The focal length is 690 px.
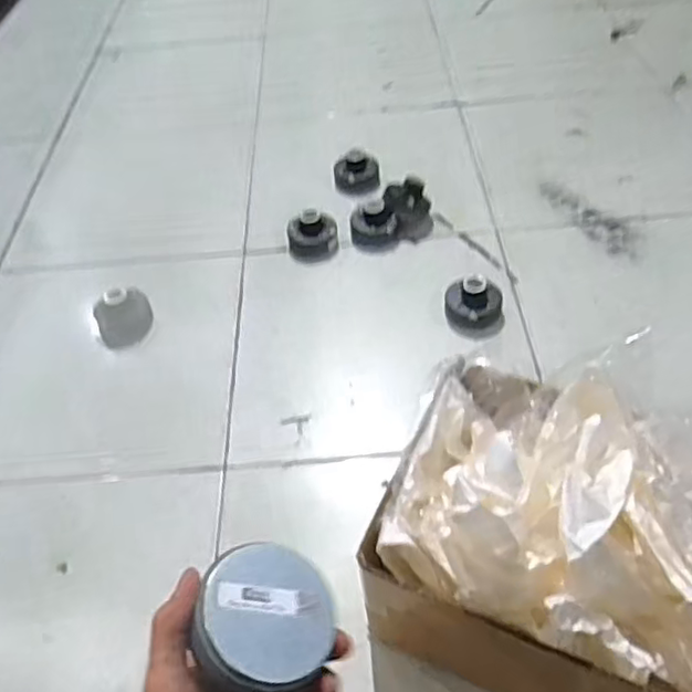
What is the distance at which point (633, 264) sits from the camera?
0.982m

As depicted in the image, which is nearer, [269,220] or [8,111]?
[269,220]

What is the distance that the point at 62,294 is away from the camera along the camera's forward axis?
104.3 cm

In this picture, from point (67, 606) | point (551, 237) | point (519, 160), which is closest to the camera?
point (67, 606)

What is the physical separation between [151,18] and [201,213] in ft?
2.552

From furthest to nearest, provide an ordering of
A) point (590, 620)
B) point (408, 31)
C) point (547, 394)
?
point (408, 31), point (547, 394), point (590, 620)

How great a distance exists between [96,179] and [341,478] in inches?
30.53

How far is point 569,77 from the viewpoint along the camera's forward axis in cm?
132.7

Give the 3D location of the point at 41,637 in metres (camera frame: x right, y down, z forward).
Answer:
(-0.307, 0.293, 0.698)

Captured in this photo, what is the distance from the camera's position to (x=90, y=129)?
1343 millimetres

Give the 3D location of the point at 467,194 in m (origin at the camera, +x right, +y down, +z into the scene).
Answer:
(0.197, -0.247, 1.128)

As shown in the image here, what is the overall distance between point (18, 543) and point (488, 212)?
79.7 cm

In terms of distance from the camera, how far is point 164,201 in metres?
1.194

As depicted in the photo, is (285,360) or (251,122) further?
(251,122)

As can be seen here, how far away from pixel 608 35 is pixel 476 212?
61.9cm

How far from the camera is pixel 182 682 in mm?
353

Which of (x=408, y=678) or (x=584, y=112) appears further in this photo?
(x=584, y=112)

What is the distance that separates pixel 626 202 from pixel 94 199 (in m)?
0.881

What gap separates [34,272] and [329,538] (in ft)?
2.180

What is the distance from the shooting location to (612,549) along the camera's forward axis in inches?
19.91

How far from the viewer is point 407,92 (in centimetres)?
134.1

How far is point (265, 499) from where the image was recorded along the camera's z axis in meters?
0.789

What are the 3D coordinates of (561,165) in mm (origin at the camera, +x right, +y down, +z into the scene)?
(360, -302, 1160)
